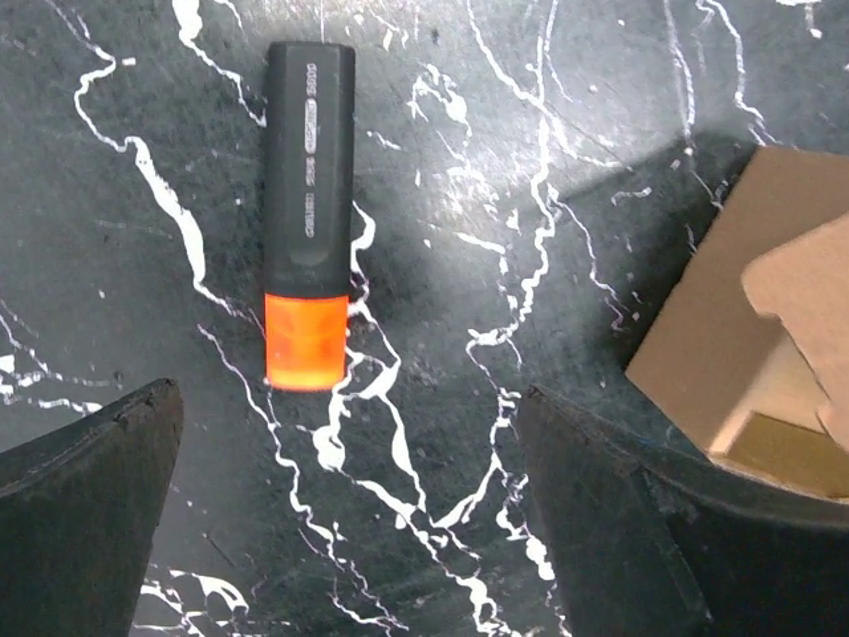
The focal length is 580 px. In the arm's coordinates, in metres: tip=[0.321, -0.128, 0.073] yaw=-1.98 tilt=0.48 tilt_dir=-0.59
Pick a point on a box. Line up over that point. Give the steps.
Box: pixel (779, 364)
Spot straight below the gripper: (338, 330)
Offset right in the picture ≈ 0.122 m
Offset up in the picture ≈ 0.002 m
Picture right, in the arm's axes = (cos(yaw), sin(yaw)) = (cos(-1.98), sin(-1.98)) = (-0.398, -0.917)
Picture up, in the arm's axes = (-sin(yaw), cos(yaw)) = (0.917, -0.398)
Move = offset right · picture right + offset up · picture up = 0.122 · (-0.398, -0.917) + 0.002 · (0.917, -0.398) = (-0.047, -0.113) m
Target = tip + move = (0.321, -0.128) + (-0.047, -0.113) = (0.274, -0.241) m
Distance to move = √((-0.047)² + (-0.113)²) = 0.122 m
Lined up before moving (within 0.02 m)? 0.122 ≥ 0.02, so no
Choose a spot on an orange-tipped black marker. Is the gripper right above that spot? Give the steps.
Orange-tipped black marker: pixel (311, 72)
Spot straight below the gripper: (338, 330)
Offset right in the picture ≈ -0.007 m
Offset up in the picture ≈ 0.077 m
Picture right, in the arm's axes = (cos(yaw), sin(yaw)) = (cos(-1.98), sin(-1.98)) = (-0.398, -0.917)
Picture up, in the arm's axes = (-sin(yaw), cos(yaw)) = (0.917, -0.398)
Move = offset right · picture right + offset up · picture up = -0.007 · (-0.398, -0.917) + 0.077 · (0.917, -0.398) = (0.073, -0.024) m
Target = tip + move = (0.321, -0.128) + (0.073, -0.024) = (0.394, -0.152) m
Distance to move = √(0.073² + (-0.024)²) = 0.077 m
Lined up (within 0.02 m)? 0.077 ≥ 0.02, so no
